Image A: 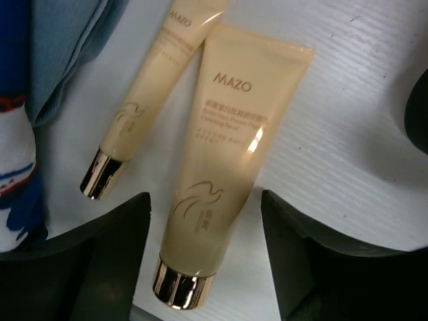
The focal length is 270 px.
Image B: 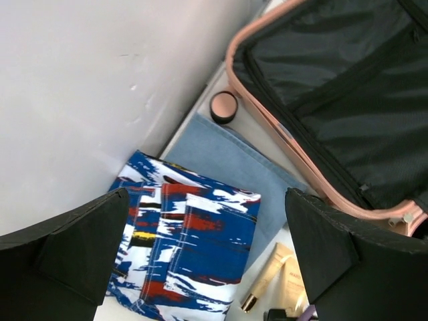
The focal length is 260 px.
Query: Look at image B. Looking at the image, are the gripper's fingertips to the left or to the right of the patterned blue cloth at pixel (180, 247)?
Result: right
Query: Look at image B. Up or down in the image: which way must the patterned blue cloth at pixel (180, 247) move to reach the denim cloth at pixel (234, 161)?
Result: up
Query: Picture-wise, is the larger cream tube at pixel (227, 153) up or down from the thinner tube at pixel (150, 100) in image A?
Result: down
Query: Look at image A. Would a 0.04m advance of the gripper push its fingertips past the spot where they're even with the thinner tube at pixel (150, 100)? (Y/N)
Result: Y
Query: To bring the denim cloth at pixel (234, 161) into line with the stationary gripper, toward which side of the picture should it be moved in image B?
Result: left
